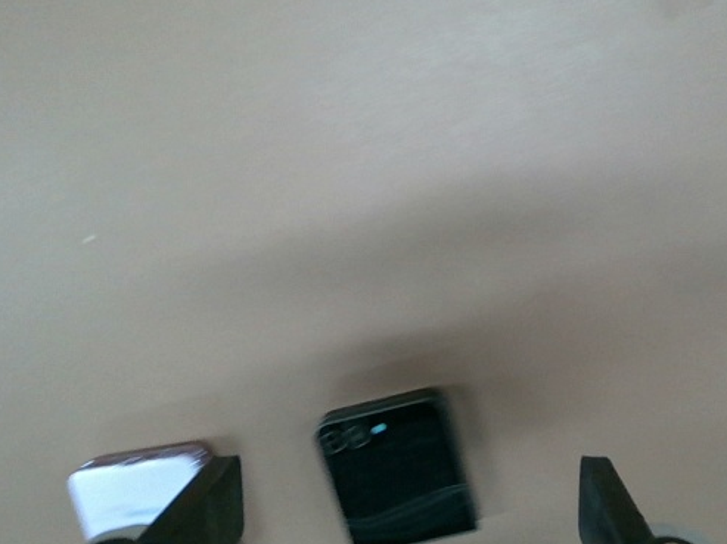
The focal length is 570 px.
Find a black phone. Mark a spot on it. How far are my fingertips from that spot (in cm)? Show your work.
Where the fingertips would meet: pixel (411, 470), depth: about 16.4 cm
Black phone: pixel (398, 472), depth: about 30.2 cm
Forward = object depth - fingertip depth = 30.2 - 16.4 = 13.8 cm
Right of the fingertips: about -1.5 cm
Down from the fingertips: about 5.4 cm
Straight-line distance = sqrt(forward^2 + right^2 + down^2) = sqrt(13.8^2 + (-1.5)^2 + 5.4^2) = 14.9 cm
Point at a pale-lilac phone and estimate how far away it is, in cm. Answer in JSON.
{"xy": [134, 497], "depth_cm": 30.6}
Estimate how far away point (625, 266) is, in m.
0.29
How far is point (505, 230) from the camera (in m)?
0.29
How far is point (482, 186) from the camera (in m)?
0.29
